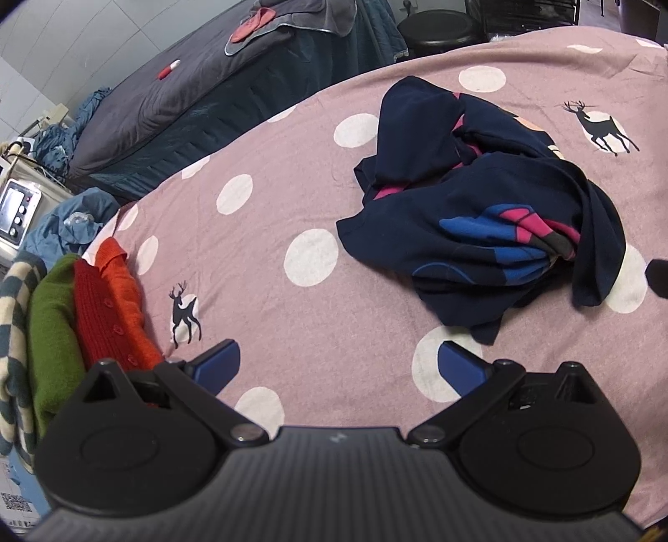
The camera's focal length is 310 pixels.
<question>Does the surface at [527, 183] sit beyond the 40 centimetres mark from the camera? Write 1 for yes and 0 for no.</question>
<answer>0</answer>
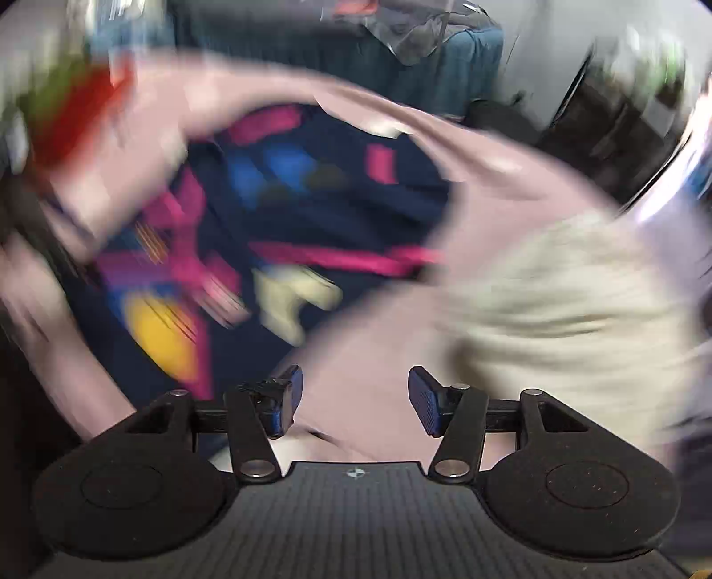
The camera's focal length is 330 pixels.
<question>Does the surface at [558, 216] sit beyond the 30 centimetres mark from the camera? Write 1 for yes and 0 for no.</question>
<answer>1</answer>
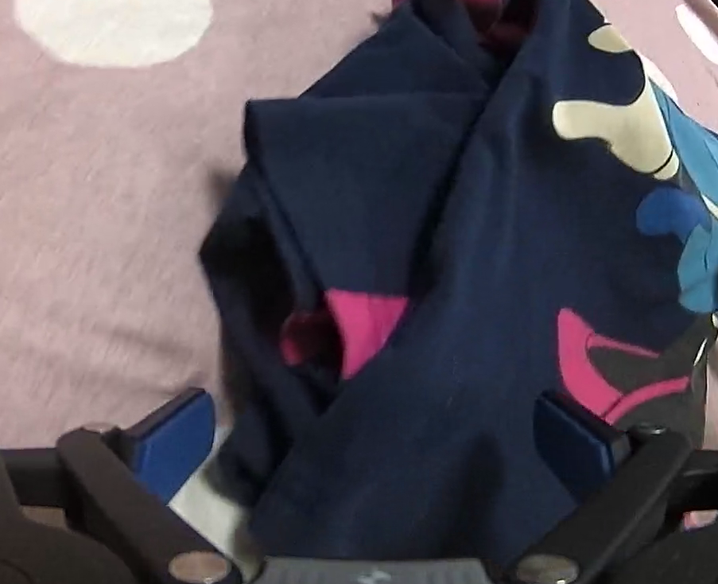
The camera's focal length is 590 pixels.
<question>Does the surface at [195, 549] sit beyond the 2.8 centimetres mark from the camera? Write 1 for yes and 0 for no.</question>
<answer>1</answer>
